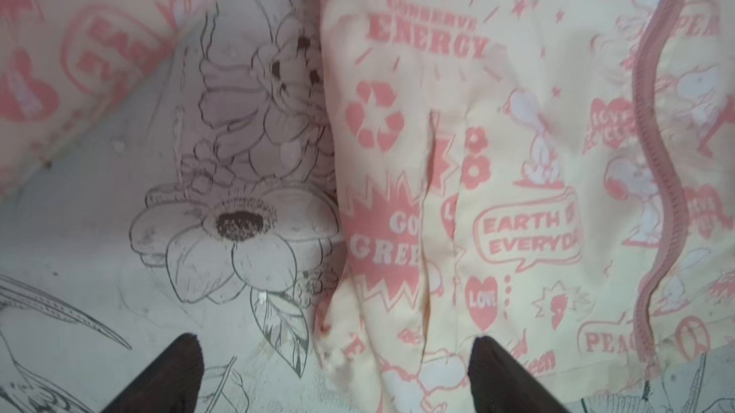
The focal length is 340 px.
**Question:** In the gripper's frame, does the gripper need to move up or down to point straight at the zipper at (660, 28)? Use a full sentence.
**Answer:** In the tool frame, the vertical direction toward the zipper at (660, 28) is up.

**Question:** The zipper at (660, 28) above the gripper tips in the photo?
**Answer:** Yes.

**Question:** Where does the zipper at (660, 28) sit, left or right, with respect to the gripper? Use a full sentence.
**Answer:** To line up with the zipper at (660, 28), the gripper must shift right.

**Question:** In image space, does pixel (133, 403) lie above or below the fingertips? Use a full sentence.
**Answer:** Pixel (133, 403) appears below the fingertips in the shot.

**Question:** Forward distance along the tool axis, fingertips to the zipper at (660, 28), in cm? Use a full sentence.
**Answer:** Projected onto the approach axis, the distance from the fingertips to the zipper at (660, 28) comes to 13.1 cm.

